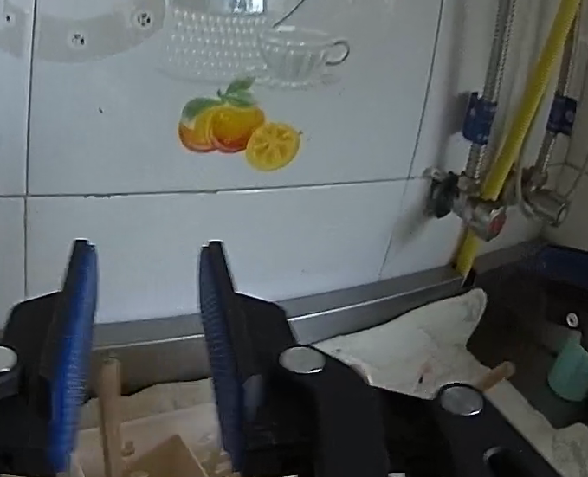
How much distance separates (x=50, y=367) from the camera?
77 mm

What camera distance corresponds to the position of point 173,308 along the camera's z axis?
16.45 inches

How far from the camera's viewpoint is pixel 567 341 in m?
0.600

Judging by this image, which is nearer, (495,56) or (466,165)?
(495,56)

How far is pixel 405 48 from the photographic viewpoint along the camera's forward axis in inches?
16.67

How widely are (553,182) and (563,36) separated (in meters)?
0.280

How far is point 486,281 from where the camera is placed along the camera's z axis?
0.623m

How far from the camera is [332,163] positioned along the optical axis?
43.3 centimetres

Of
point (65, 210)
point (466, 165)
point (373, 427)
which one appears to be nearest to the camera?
point (373, 427)

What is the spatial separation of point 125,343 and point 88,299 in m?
0.302

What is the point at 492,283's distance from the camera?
634mm

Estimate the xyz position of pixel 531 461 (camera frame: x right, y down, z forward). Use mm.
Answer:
(36, 34, 68)

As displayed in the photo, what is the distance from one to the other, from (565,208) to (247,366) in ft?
1.816

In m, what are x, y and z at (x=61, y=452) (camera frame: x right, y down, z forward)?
(-0.031, 0.033, 0.069)

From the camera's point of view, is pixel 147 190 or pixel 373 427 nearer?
pixel 373 427

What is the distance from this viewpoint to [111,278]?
1.226 feet

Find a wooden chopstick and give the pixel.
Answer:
(112, 428)

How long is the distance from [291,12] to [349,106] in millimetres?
95
